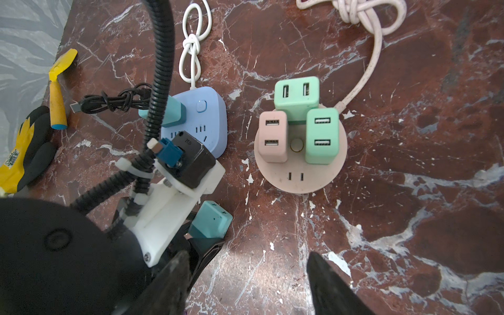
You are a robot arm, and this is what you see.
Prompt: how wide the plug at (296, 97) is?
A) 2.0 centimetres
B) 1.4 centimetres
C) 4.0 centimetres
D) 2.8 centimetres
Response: C

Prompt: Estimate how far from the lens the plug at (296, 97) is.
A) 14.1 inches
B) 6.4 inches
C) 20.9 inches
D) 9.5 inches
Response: B

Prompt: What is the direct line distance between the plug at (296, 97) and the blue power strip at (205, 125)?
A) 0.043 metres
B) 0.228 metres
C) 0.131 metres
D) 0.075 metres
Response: C

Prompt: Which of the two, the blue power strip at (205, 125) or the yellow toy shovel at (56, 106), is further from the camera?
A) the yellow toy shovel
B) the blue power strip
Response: A

